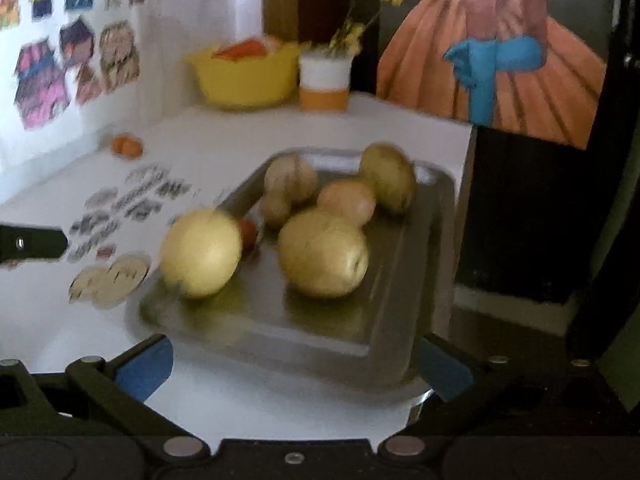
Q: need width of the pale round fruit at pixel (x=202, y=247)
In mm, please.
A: 54 mm.
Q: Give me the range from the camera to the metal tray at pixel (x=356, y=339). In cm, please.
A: 22.6 cm.
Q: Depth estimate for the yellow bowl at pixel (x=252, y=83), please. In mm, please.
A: 557 mm.
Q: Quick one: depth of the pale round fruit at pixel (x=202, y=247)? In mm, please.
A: 237 mm.
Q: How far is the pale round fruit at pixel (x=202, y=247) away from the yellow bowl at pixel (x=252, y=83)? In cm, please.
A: 41.1 cm.
